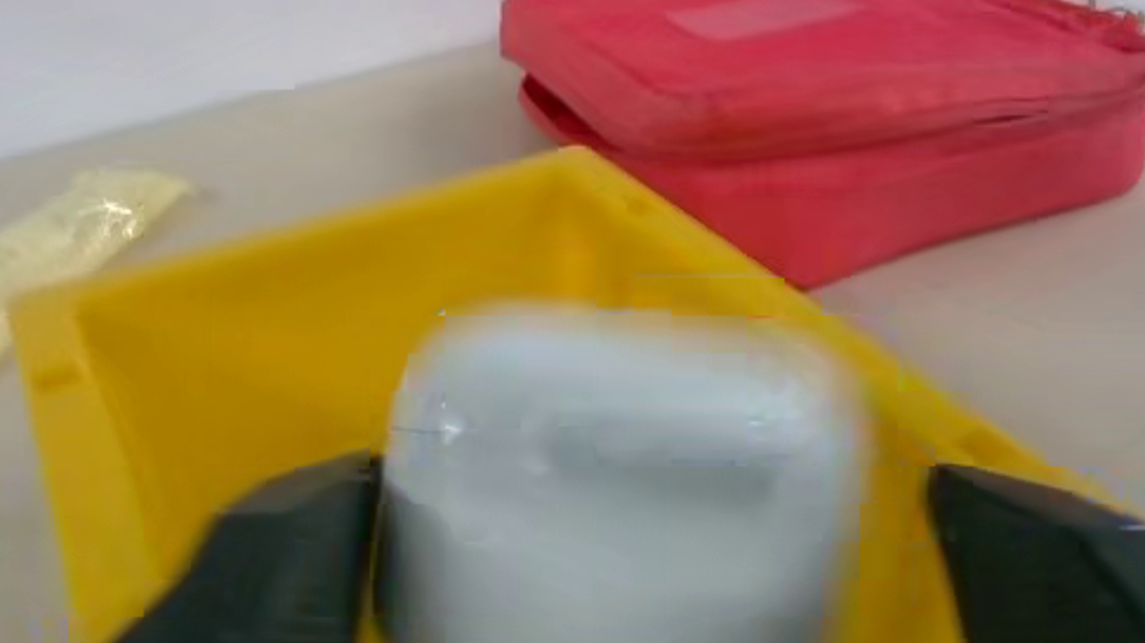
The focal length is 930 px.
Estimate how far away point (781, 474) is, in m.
0.09
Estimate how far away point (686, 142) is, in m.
0.29
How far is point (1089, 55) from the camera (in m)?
0.34
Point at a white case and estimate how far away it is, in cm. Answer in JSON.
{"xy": [620, 512], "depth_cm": 8.9}
